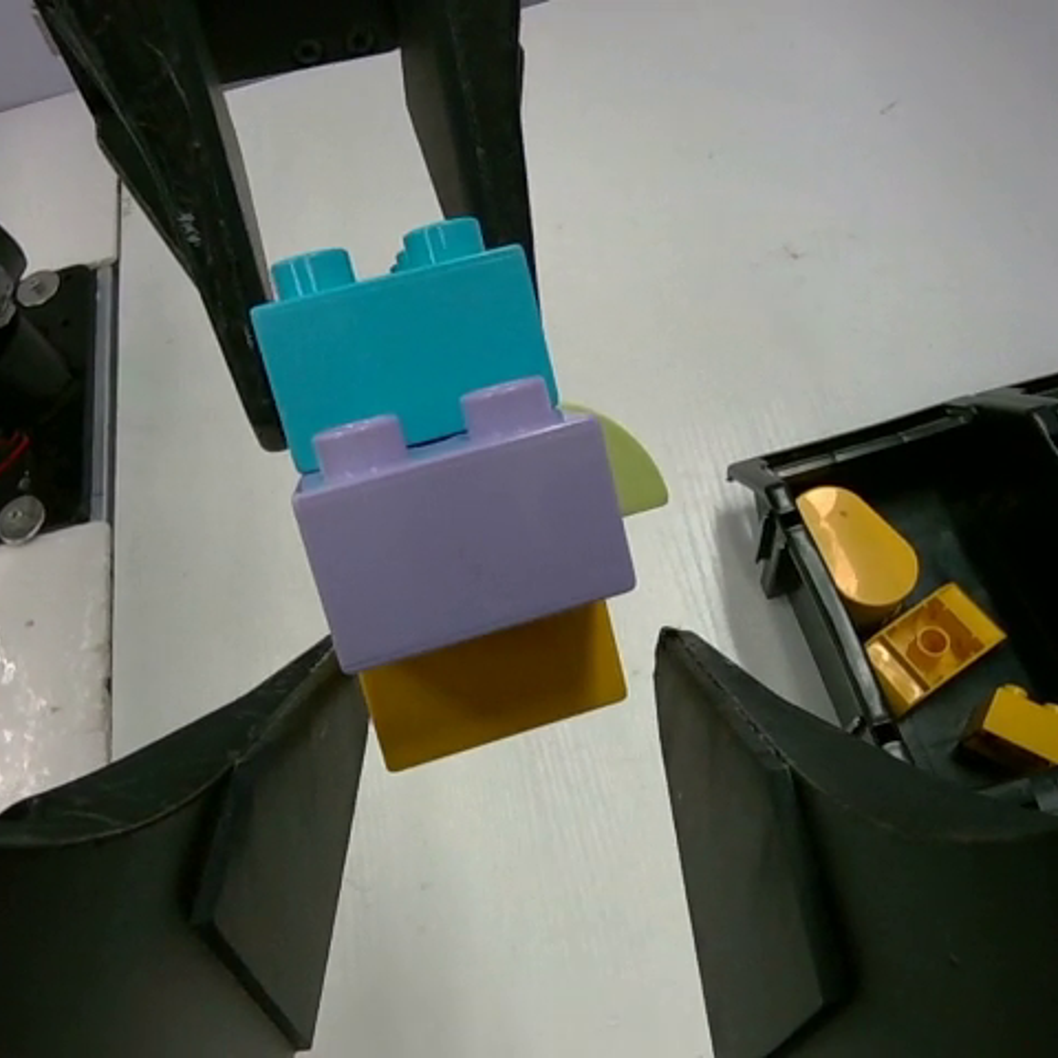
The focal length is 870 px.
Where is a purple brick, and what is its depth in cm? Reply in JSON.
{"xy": [470, 534], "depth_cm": 8.8}
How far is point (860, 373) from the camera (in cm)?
45.7
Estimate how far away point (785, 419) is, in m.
0.452
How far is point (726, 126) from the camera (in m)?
0.549
